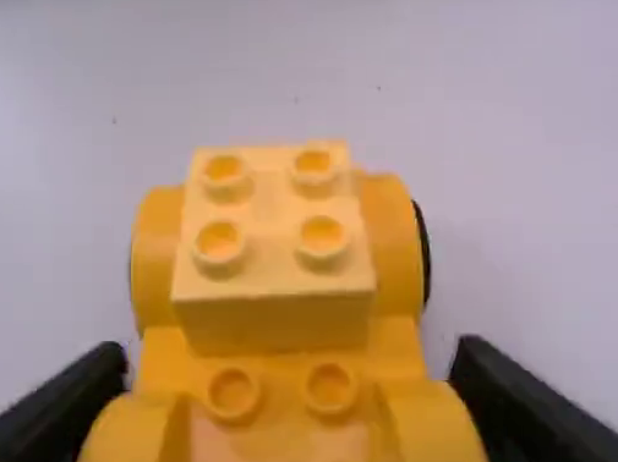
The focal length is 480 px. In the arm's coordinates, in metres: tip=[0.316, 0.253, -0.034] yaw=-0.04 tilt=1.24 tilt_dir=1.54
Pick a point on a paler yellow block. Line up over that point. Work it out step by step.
Paler yellow block: pixel (272, 246)
Spot straight below the gripper: (292, 365)
Offset right in the picture ≈ -0.002 m
Offset up in the picture ≈ 0.006 m
Picture right, in the arm's axes = (cos(yaw), sin(yaw)) = (cos(-0.04), sin(-0.04)) = (0.999, -0.040)
Picture up, in the arm's axes = (-sin(yaw), cos(yaw)) = (0.040, 0.999)
Move = offset right × picture right + offset up × picture up = -0.002 × (0.999, -0.040) + 0.006 × (0.040, 0.999) = (-0.002, 0.006) m
Target = tip + move = (0.316, 0.253) + (-0.002, 0.006) = (0.314, 0.259) m
Distance to move = √((-0.002)² + 0.006²) = 0.006 m
Lined up to begin with (within 0.02 m)? 0.006 < 0.02, so yes
